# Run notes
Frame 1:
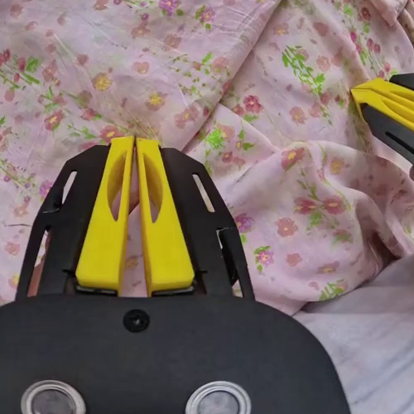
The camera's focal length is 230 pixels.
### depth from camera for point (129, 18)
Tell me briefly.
0.140 metres or so.

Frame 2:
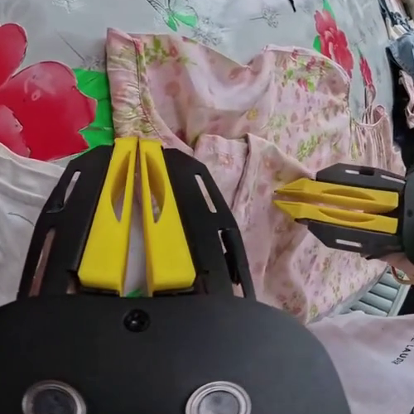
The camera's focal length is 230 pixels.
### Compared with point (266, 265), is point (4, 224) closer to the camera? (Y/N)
Y

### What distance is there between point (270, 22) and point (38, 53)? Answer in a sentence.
I get 0.288 metres.

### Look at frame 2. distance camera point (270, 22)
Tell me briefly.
0.246 metres or so.

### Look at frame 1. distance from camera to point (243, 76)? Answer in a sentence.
The camera is 0.169 metres from point (243, 76).

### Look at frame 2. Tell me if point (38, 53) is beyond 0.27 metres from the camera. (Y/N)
N

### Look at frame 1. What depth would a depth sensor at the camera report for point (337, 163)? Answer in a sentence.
Point (337, 163) sits about 0.190 metres away.

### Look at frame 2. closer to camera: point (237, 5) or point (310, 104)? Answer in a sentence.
Point (237, 5) is in front.

